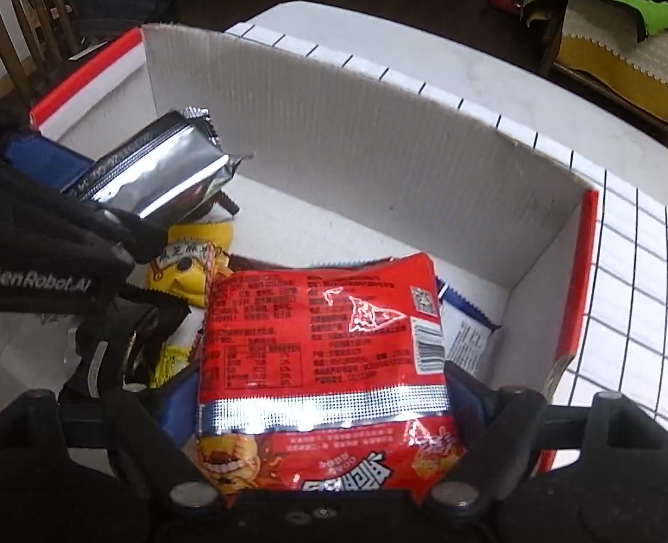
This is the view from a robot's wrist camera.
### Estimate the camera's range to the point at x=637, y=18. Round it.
That's 1.09 meters.

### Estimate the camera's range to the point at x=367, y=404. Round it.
That's 0.11 meters.

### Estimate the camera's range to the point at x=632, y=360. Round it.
That's 0.26 meters.

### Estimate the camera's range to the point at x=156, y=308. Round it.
That's 0.22 meters.

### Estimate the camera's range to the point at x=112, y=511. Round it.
That's 0.05 meters.

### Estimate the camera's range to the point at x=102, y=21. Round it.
That's 0.82 meters.

